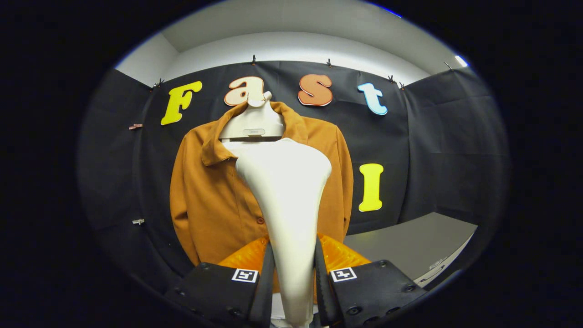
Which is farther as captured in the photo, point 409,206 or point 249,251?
point 409,206

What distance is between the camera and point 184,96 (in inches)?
24.11

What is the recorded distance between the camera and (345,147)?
31.9 centimetres

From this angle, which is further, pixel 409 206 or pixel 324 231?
pixel 409 206

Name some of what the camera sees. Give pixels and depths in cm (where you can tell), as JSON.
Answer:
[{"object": "white hanger", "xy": [255, 123]}, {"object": "grey table", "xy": [410, 243]}, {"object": "white garment steamer", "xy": [285, 191]}, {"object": "orange-brown shirt", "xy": [214, 201], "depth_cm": 26.9}]

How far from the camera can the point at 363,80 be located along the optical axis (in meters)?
0.769

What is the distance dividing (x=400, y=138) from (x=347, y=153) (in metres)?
0.793

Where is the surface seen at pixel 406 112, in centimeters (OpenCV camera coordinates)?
(84.0, -49.7, 80.2)

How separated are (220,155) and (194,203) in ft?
0.441

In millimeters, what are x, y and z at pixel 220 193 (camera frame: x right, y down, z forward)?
(-151, 55, 275)

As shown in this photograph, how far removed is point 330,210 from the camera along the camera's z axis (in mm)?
286

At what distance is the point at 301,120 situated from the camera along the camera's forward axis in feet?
1.029

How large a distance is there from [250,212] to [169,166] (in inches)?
27.83

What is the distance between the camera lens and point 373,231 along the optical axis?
416mm

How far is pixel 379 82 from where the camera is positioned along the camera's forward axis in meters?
0.782

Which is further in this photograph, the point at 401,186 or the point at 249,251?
the point at 401,186

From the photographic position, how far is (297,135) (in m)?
0.289

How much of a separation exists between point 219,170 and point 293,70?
837mm
